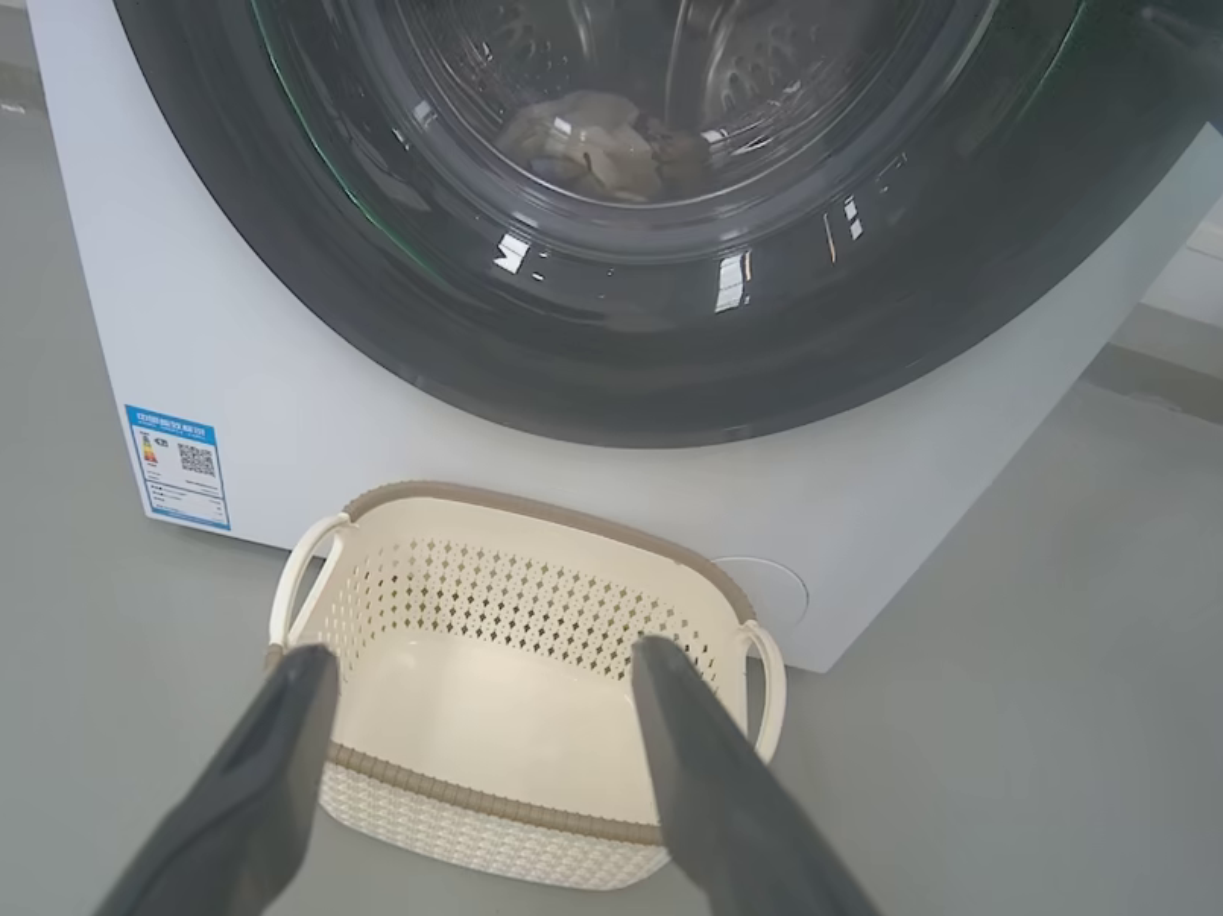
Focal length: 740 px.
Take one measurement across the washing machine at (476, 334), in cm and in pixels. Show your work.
Physical size ~ 56.9 cm
Edge pixels: (101, 334), (1108, 334)
Size in pixels = 1108 - 101 = 1007 px
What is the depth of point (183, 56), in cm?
30.6
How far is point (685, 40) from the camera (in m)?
0.33
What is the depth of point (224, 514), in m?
0.56
